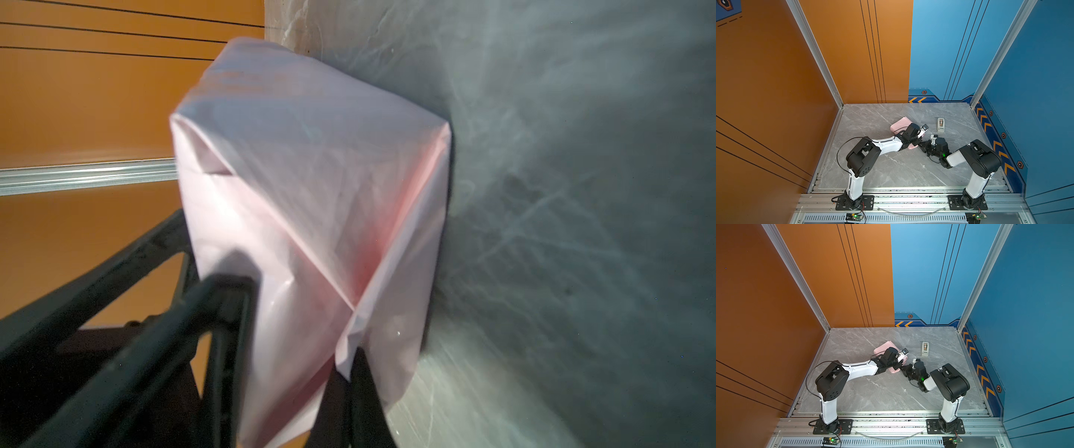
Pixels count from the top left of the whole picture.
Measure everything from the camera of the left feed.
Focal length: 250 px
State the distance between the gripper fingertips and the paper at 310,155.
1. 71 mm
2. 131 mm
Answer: 1. 71 mm
